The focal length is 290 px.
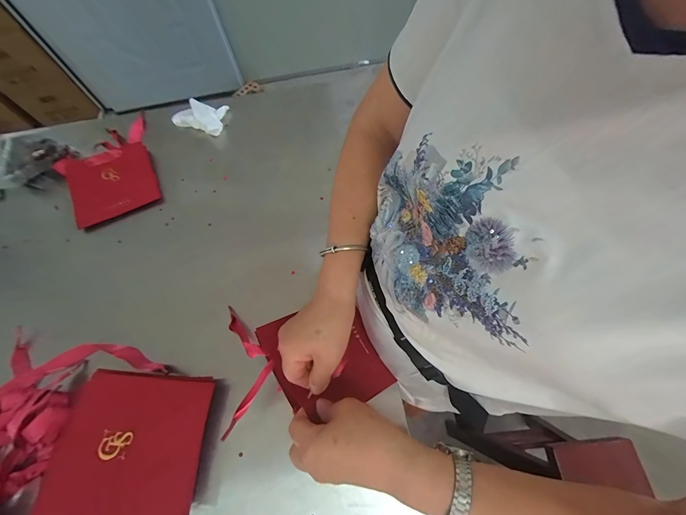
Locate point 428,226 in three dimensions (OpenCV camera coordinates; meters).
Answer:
(0.070, -0.025, 0.237)

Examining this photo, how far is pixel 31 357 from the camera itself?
1.416ft

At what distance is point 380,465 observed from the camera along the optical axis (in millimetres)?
242

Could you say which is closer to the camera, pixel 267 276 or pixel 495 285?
pixel 495 285

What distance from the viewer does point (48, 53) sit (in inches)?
55.23

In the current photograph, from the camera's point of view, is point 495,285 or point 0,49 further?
point 0,49

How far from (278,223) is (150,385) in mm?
344

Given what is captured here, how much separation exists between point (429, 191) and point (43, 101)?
8.099 ft

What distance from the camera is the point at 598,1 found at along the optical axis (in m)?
0.129

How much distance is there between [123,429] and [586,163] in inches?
18.75

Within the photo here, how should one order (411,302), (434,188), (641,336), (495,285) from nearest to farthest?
(641,336) < (495,285) < (434,188) < (411,302)

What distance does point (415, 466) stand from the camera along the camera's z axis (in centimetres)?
22.9

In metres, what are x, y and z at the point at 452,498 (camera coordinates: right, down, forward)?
(0.079, 0.175, 0.213)

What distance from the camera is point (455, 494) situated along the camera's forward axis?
21.4cm

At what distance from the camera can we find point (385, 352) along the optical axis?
0.356 metres

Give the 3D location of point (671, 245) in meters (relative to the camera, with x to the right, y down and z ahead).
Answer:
(0.133, -0.005, 0.119)

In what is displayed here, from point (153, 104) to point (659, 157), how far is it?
95.70 inches

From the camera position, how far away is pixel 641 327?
0.409 ft

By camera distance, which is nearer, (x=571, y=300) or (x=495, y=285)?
(x=571, y=300)

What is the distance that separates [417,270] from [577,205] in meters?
0.128

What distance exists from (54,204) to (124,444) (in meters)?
0.475

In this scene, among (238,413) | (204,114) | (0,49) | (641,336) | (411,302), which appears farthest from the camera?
(0,49)

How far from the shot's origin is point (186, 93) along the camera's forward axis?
6.248ft
